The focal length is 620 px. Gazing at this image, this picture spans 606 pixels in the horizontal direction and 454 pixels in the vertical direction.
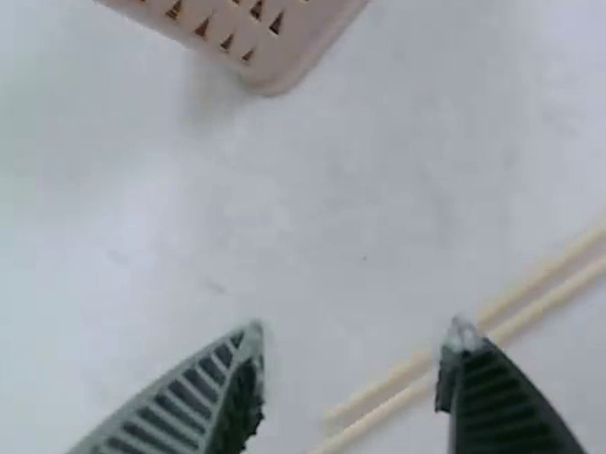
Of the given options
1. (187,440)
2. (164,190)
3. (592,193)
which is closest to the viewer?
(187,440)

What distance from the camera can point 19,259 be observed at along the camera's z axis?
290mm

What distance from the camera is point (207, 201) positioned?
254 millimetres

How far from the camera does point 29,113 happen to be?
28.4cm

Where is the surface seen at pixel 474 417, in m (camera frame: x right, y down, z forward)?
(0.030, 0.033, 0.110)

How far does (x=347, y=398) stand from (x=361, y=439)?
0.62 inches

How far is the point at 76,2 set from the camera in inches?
10.69

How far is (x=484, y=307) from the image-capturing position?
0.717 feet

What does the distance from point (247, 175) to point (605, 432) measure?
0.505 feet

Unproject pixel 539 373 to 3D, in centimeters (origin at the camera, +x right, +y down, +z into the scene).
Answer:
(7.9, 4.9, 21.4)

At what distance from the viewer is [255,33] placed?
211 millimetres

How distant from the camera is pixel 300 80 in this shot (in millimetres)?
237

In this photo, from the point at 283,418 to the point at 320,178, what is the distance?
0.10 m

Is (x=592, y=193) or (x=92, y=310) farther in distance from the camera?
(x=92, y=310)

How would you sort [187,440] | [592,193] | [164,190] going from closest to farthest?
[187,440]
[592,193]
[164,190]

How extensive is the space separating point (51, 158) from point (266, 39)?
4.90 inches

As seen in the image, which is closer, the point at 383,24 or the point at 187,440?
the point at 187,440

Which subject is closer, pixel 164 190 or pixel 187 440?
pixel 187 440

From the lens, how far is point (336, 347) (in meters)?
0.24

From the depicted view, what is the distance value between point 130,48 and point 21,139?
0.07 m

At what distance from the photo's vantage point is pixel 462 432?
0.11 m

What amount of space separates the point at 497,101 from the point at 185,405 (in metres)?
0.15

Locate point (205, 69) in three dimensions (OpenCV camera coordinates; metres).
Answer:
(-0.039, -0.064, 0.251)
